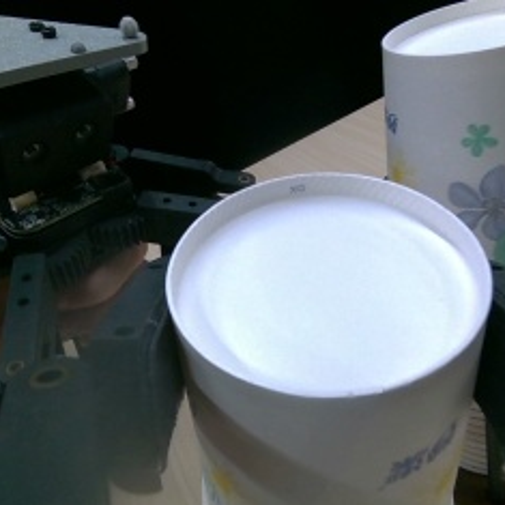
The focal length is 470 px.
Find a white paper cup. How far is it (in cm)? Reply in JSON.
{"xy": [327, 284], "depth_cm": 8.0}
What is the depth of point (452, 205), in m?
0.133
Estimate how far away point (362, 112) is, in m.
0.562
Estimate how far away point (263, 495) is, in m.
0.078
